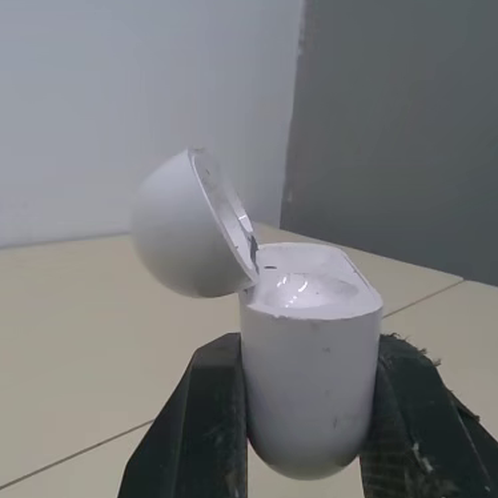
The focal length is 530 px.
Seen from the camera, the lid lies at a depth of 6.9 centimeters.
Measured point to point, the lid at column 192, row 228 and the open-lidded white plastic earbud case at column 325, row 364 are 2.5 centimeters apart.
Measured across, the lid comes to 1.7 centimeters.
